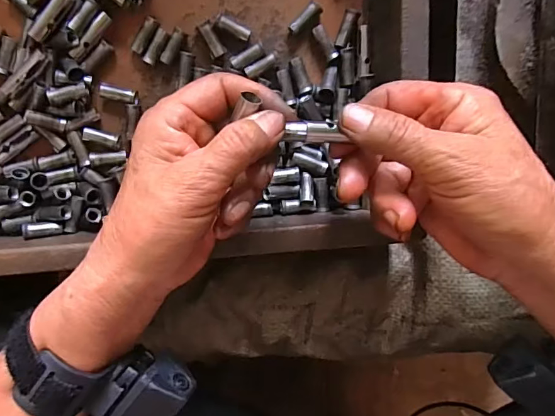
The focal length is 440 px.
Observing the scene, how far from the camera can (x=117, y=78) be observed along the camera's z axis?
29.9 cm

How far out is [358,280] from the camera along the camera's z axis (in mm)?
330

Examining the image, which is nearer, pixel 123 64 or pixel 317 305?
pixel 123 64

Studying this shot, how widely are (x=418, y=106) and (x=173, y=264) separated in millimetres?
148

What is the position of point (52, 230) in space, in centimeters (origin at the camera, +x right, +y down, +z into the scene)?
(-15.6, 1.5, 29.3)

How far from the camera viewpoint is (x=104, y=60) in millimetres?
294

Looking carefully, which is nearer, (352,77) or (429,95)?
(429,95)

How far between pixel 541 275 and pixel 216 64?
0.23 m

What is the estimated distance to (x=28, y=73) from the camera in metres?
0.28

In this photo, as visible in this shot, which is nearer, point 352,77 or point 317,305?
point 352,77

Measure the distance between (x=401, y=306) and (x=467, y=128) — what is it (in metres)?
0.17

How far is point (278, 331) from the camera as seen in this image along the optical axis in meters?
0.34

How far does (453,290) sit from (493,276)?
0.263ft

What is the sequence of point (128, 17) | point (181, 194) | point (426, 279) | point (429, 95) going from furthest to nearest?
1. point (426, 279)
2. point (128, 17)
3. point (429, 95)
4. point (181, 194)

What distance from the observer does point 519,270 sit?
0.22 m

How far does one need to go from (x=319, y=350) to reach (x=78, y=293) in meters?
0.22

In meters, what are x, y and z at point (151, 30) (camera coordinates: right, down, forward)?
(-0.086, -0.120, 0.290)

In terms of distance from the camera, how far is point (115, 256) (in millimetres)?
205

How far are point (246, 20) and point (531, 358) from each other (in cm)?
27.1

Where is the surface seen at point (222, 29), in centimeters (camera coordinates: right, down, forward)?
(-3.8, -12.1, 29.5)

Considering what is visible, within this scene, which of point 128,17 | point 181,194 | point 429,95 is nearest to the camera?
point 181,194

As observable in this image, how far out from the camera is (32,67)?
278 millimetres

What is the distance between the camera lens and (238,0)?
30.1 cm
